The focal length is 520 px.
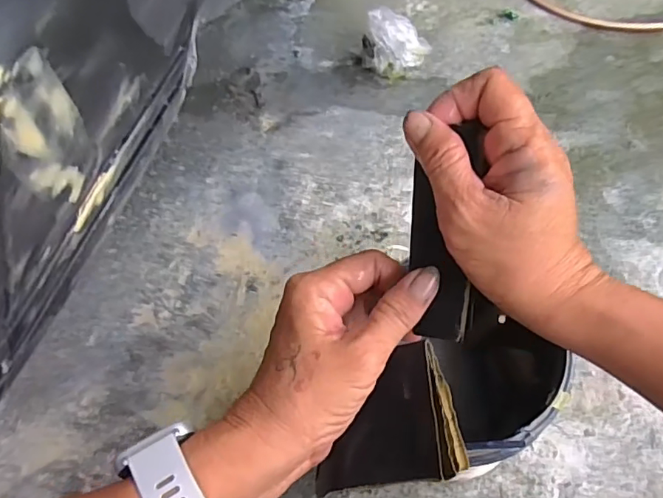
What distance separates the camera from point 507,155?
24.4cm

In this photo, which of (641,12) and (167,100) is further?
(641,12)

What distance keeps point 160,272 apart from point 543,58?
0.834 m

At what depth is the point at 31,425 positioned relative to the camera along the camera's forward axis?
0.761m

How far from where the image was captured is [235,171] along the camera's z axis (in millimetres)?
979

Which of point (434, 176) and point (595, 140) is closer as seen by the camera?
point (434, 176)

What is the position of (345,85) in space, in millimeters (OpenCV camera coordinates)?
(35, -324, 1077)

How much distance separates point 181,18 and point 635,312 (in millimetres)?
334

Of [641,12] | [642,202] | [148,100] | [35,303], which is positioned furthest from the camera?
[641,12]

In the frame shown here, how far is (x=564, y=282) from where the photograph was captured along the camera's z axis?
238mm

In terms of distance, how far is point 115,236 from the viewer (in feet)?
3.001

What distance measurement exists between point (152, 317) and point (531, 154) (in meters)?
0.714

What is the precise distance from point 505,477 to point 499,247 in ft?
1.659

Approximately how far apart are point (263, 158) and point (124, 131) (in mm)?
652

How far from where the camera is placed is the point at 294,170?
97.0cm

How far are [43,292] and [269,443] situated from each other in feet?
0.526

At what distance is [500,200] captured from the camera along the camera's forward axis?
238mm

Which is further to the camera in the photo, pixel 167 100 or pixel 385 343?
pixel 167 100

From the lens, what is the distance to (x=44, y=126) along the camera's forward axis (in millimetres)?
279

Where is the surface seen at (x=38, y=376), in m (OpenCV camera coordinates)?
(-0.411, 0.186, 0.783)

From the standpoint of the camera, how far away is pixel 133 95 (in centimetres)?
34.0

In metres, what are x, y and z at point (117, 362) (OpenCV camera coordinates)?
(-0.307, 0.169, 0.790)

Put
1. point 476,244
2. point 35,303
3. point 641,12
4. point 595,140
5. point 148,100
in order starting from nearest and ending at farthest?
1. point 476,244
2. point 35,303
3. point 148,100
4. point 595,140
5. point 641,12
